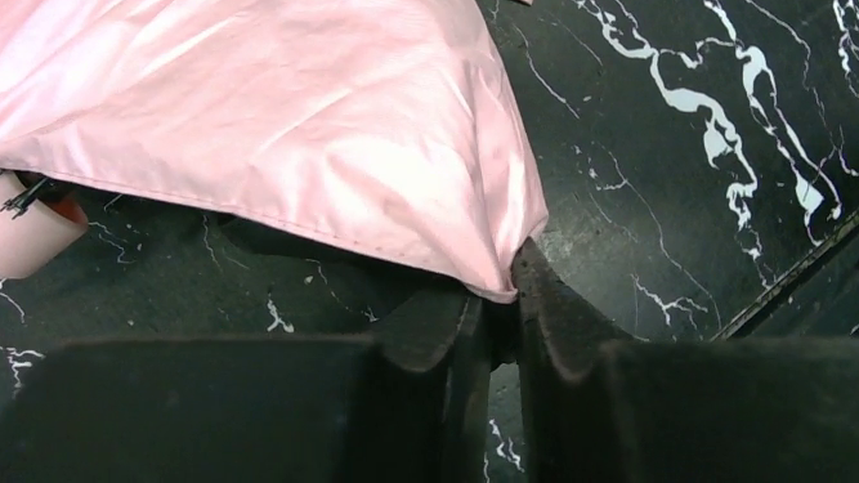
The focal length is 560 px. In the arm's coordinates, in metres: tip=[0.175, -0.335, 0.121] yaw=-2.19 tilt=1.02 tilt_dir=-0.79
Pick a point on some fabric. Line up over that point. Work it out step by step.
Fabric: at (237, 61)
Where the gripper would land: (445, 245)
Error right in the picture ≈ -0.069 m
Error up in the picture ≈ 0.047 m
Picture right, in the arm's axes = (cos(yaw), sin(yaw)) = (cos(-2.19), sin(-2.19)) = (-0.580, -0.814)
Picture up, in the arm's axes = (-sin(yaw), cos(yaw)) = (0.814, -0.580)
Move = error right × picture right + error up × picture up = -0.069 × (-0.580, -0.814) + 0.047 × (0.814, -0.580) = (0.078, 0.029) m
Goal = tip + move = (0.175, -0.335) + (0.078, 0.029) = (0.253, -0.306) m
Length of the move = √(0.078² + 0.029²) = 0.083 m
Lined up before moving (within 0.02 m)? 0.083 ≥ 0.02, so no
